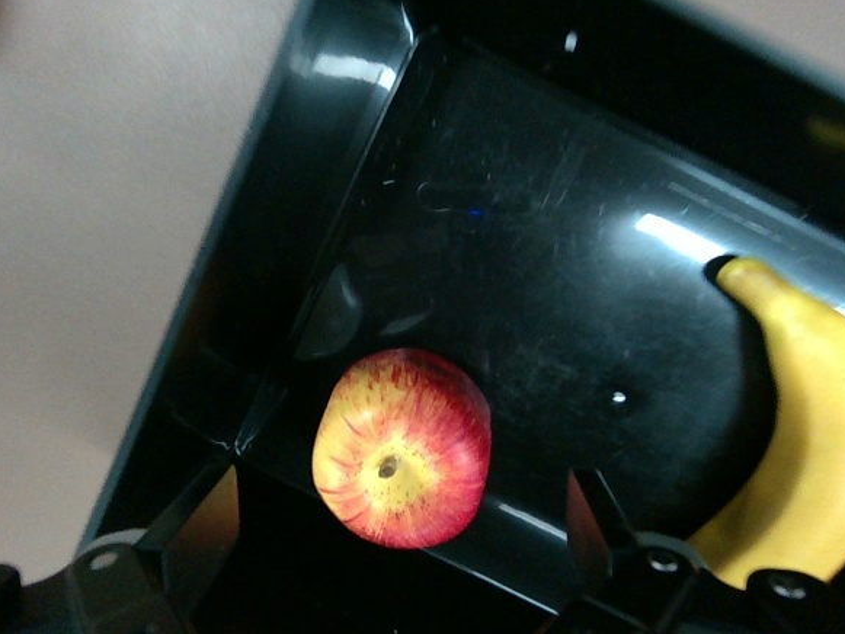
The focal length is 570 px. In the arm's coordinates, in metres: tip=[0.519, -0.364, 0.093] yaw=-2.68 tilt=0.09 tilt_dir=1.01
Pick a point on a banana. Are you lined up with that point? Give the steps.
Banana: pixel (819, 445)
Where the gripper would land: (414, 462)
Error right in the image ≈ 0.155 m
Error up in the image ≈ -0.009 m (measured parallel to the ground, though from here the point appears above the landing spot)
Image right, in the arm's axes = (cos(yaw), sin(yaw)) = (cos(-2.68), sin(-2.68)) = (-0.895, -0.445)
Image up, in the arm's axes = (-sin(yaw), cos(yaw)) = (0.445, -0.895)
Move = error right × image right + error up × image up = 0.155 × (-0.895, -0.445) + (-0.009) × (0.445, -0.895) = (-0.143, -0.061) m
Goal = tip + move = (0.519, -0.364) + (-0.143, -0.061) = (0.376, -0.425) m
Length of the move = √((-0.143)² + (-0.061)²) = 0.155 m
Lined up (within 0.02 m)? 0.155 ≥ 0.02, so no
